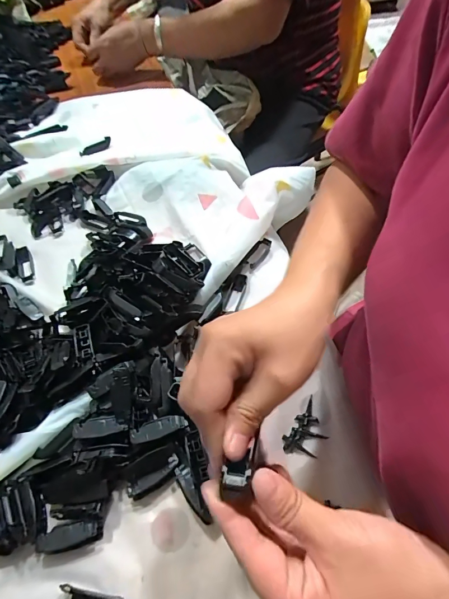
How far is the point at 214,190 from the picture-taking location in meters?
0.50

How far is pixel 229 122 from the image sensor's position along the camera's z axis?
74.7 cm

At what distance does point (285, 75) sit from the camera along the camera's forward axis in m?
0.78

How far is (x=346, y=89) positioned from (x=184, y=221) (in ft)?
2.40

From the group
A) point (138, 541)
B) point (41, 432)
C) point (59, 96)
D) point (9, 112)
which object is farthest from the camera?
point (59, 96)

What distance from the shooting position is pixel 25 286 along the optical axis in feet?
1.47

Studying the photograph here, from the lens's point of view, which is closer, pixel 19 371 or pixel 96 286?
pixel 19 371

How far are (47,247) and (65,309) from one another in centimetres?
14.7

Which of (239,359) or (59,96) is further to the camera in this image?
(59,96)

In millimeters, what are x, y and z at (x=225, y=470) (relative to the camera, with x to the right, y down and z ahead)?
(1, 91, 190)

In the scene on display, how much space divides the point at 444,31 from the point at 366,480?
30.9 centimetres

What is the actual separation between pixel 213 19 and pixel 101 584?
0.77 metres

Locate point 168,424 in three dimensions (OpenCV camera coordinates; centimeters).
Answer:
(-4.9, 10.8, 31.1)

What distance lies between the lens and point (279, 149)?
2.578 feet

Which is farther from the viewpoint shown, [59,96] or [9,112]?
[59,96]

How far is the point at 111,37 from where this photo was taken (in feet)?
2.16

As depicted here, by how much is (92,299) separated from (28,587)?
253 millimetres

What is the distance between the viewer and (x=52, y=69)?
2.566 ft

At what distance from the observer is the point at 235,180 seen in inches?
21.58

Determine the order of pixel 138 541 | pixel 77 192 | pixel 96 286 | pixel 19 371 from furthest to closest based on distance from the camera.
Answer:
pixel 77 192, pixel 96 286, pixel 19 371, pixel 138 541

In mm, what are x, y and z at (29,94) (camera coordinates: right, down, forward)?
(-381, -401, 699)

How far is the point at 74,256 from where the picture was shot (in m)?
0.47
